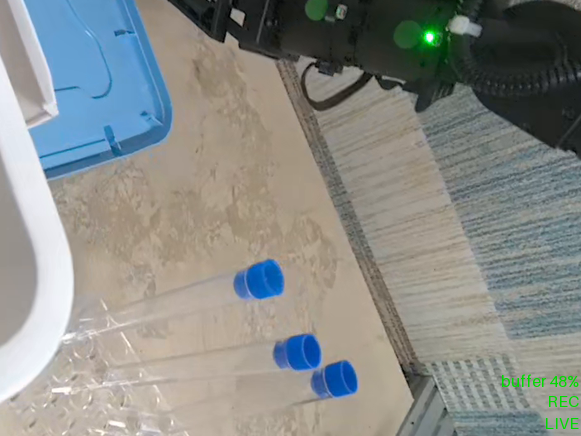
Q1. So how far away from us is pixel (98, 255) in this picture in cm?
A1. 37.8

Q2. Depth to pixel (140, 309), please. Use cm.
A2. 39.4

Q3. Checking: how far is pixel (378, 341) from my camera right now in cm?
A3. 66.6

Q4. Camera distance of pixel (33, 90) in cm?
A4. 16.6

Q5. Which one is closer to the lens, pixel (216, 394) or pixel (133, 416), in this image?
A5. pixel (133, 416)

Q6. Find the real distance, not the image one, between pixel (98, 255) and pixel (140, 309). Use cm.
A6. 4.9

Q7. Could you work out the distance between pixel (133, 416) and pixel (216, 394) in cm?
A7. 8.5

